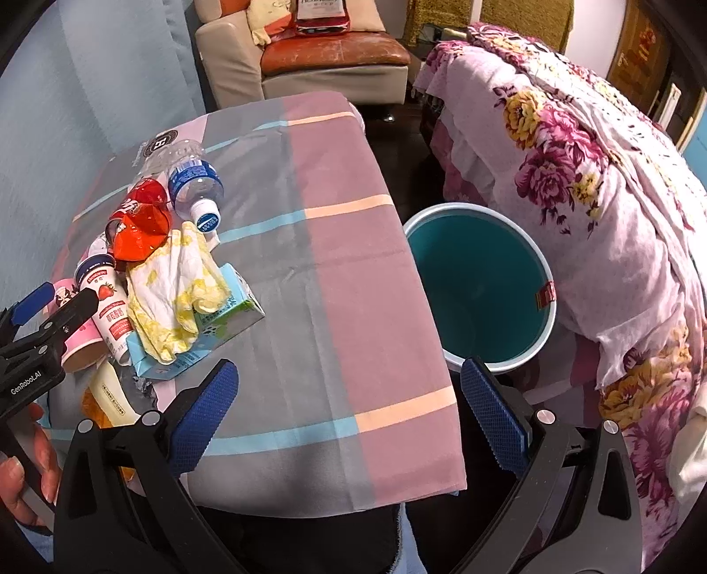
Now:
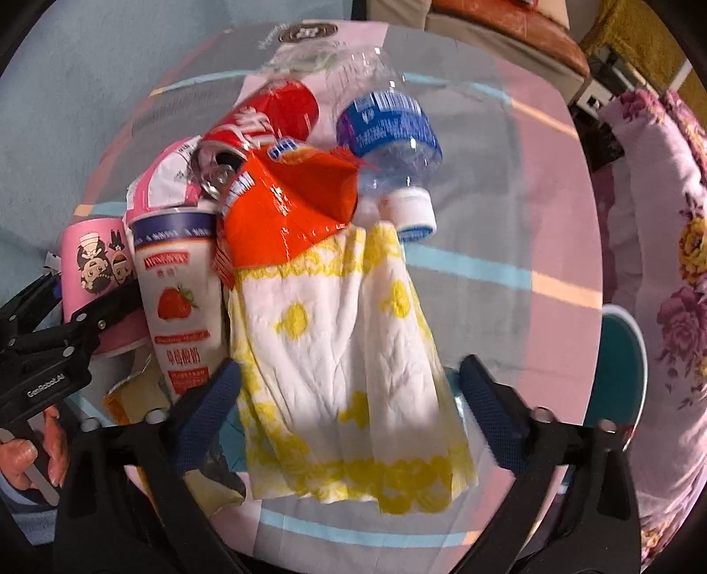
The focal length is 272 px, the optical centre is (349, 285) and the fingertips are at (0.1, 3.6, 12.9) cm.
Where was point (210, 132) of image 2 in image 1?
[111, 216]
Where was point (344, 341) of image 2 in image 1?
[173, 275]
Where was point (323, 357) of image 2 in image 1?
[164, 283]
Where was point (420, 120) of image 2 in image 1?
[198, 167]
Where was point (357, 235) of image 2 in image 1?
[173, 232]
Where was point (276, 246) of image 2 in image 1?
[139, 253]
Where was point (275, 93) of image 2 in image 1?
[139, 188]
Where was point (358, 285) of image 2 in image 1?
[176, 251]
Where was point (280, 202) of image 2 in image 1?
[137, 230]
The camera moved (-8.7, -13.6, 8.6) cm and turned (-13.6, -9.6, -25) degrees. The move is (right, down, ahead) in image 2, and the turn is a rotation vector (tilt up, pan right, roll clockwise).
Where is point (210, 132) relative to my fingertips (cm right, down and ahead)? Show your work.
Same point in image 1: (111, 216)
Lens distortion: too large to triangulate
Depth by eye ≈ 12.2 cm
Right of the camera ≈ -7.9 cm
Down from the camera ≈ -8.7 cm
Offset = (right, down, depth) − fingertips = (-7.9, -8.7, 12.2) − (0.1, 3.6, 12.9) = (-8.0, -12.3, -0.7) cm
Between the fingers? no
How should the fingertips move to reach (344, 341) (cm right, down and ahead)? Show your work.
Same point in image 1: (173, 275)
Lens distortion: too large to triangulate
Depth by eye ≈ 11.6 cm
Right of the camera = (x − centre x) × depth / focal length = (344 − 349) × 11.6 / 272 = -0.2 cm
Down from the camera = (y − centre y) × depth / focal length = (341 − 285) × 11.6 / 272 = 2.4 cm
Offset = (right, down, depth) − fingertips = (-0.2, 2.4, 11.6) − (0.1, 3.6, 12.9) = (-0.3, -1.2, -1.3) cm
Between the fingers? maybe
